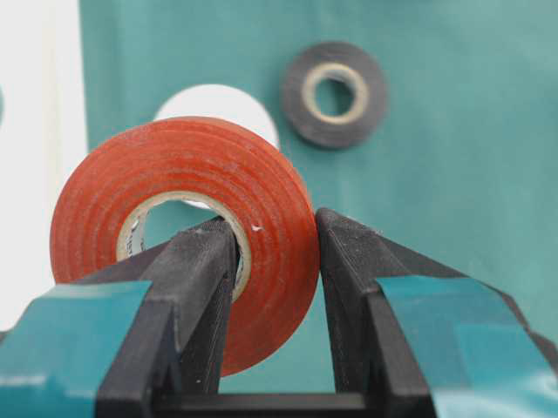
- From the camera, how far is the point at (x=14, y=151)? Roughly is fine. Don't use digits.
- three hundred fifty-five millimetres
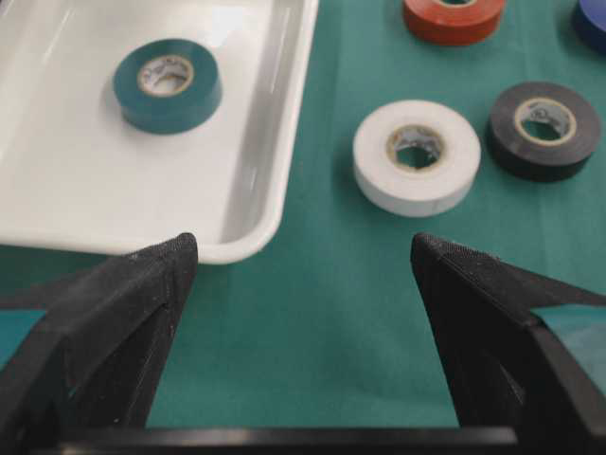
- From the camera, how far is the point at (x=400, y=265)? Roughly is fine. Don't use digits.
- three hundred forty-six millimetres
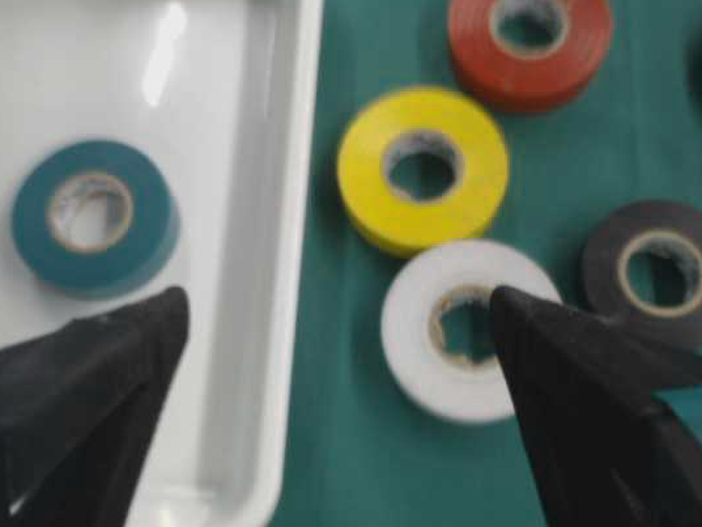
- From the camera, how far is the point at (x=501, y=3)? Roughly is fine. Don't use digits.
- three hundred ninety-two millimetres
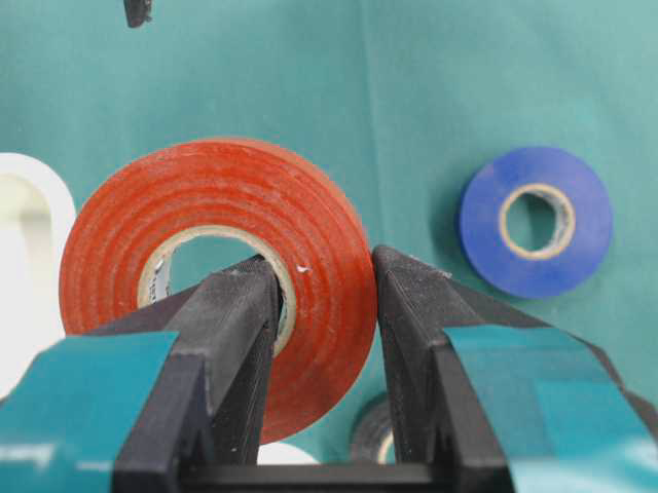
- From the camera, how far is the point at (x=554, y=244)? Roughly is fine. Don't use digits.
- three hundred thirty-one millimetres
